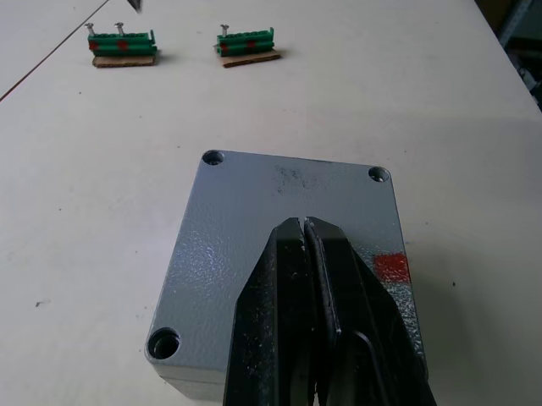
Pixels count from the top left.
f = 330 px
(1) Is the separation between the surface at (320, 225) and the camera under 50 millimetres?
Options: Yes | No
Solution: No
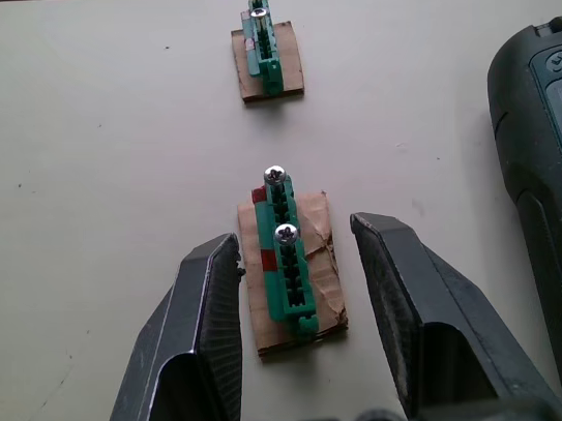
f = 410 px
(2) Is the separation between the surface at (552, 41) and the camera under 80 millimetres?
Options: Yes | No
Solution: No
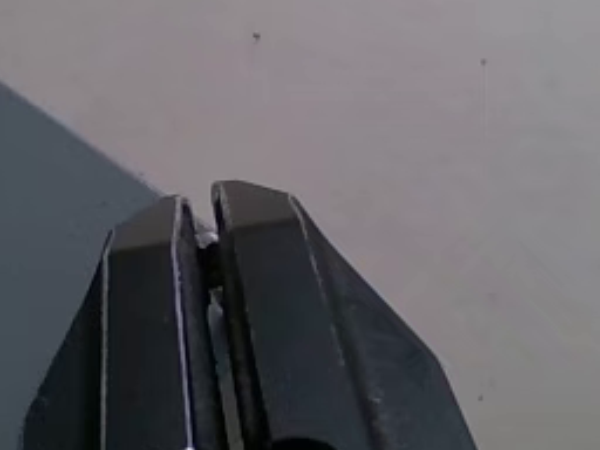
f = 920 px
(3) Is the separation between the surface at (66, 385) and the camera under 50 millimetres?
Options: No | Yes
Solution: No
